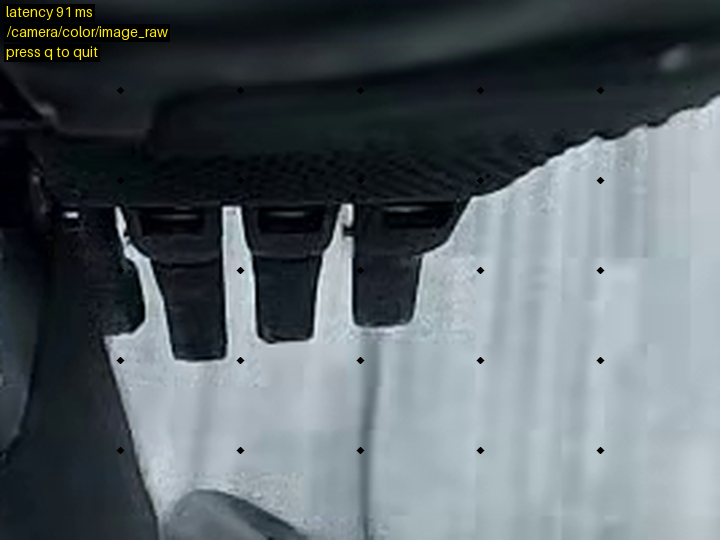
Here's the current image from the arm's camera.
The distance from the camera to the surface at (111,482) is 71 millimeters.
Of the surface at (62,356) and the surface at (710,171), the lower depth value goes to the surface at (62,356).
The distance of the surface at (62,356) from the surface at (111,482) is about 15 millimeters.
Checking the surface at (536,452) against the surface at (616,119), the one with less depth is the surface at (616,119).
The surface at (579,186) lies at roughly 703 millimeters from the camera.
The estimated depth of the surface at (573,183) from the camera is 703 millimeters.
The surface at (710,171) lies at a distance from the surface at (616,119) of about 689 millimeters.
